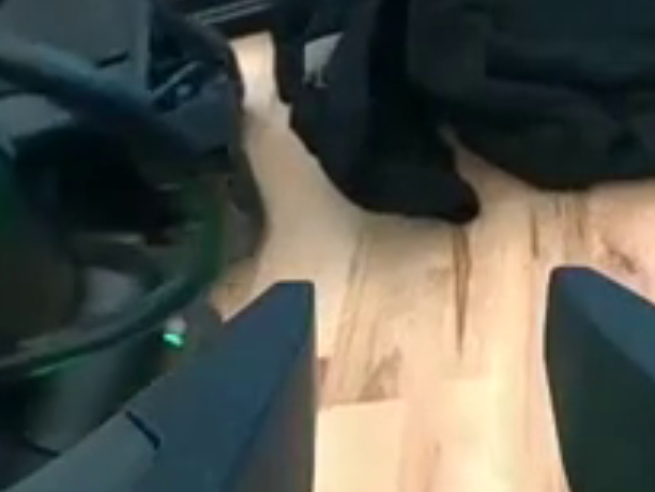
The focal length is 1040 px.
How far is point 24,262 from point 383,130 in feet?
1.111

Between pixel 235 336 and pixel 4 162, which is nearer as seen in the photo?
pixel 235 336

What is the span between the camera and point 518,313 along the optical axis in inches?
20.25

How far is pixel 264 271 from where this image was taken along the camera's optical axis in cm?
61.0

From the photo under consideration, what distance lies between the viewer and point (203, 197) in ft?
1.023

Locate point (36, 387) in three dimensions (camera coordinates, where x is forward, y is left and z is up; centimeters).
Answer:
(25.4, 7.0, -3.3)

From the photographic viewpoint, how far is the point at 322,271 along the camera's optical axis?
1.938 feet

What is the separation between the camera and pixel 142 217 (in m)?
0.295

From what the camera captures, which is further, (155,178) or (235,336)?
(155,178)

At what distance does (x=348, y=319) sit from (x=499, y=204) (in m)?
0.104

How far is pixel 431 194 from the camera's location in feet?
1.835

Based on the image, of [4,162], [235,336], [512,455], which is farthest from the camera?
[512,455]

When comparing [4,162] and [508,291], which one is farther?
[508,291]

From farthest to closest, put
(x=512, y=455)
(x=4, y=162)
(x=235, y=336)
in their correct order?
1. (x=512, y=455)
2. (x=4, y=162)
3. (x=235, y=336)

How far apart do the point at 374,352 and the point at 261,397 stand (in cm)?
45.8

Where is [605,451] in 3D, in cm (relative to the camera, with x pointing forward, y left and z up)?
(9.1, -2.4, -1.7)

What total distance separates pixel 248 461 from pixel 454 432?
41.9cm

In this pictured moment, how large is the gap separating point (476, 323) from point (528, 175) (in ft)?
0.312

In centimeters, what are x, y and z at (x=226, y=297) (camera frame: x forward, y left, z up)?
(60.9, 5.9, -2.9)

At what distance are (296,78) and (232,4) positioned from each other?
0.588 feet

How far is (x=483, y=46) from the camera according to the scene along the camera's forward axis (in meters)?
0.564

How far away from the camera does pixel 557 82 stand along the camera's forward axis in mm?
555

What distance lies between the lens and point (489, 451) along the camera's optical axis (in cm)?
46.8
